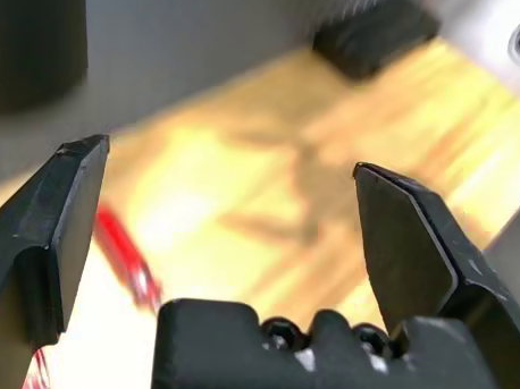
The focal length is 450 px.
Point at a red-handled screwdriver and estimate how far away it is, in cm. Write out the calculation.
Pixel: (126, 260)
Endpoints: (113, 268), (139, 251)
Size in pixels = sqrt((139 - 113)^2 + (268 - 251)^2) = 31 px
Real size: about 2.3 cm
Depth = focal length * real size / size in pixels = 450 * 2.3 / 31 = 33.4 cm
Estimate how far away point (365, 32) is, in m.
0.53
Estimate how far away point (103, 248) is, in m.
0.36
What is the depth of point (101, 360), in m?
0.30
